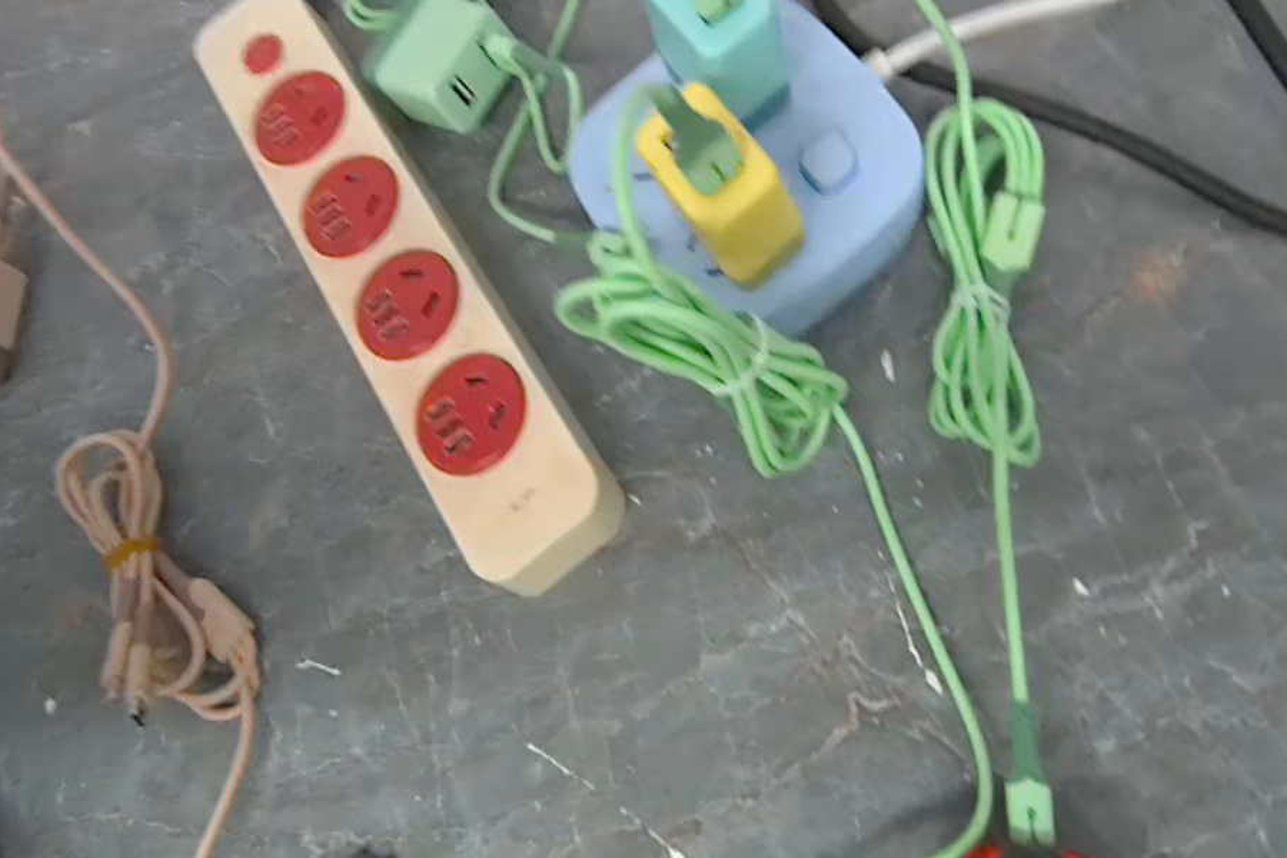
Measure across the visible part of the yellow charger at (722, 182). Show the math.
True span: about 5.5 cm
Edge pixels: (663, 98), (781, 266)
Span in the image = sqrt((781 - 663)^2 + (266 - 98)^2) = 205 px
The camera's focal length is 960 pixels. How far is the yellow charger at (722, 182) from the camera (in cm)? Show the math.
Distance from the camera = focal length * true span / span in the image = 960 * 5.5 / 205 = 25.8 cm
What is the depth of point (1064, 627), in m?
0.271
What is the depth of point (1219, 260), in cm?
29.5
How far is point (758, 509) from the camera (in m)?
0.301
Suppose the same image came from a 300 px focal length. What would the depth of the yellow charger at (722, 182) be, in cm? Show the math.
Distance from the camera = focal length * true span / span in the image = 300 * 5.5 / 205 = 8.0 cm
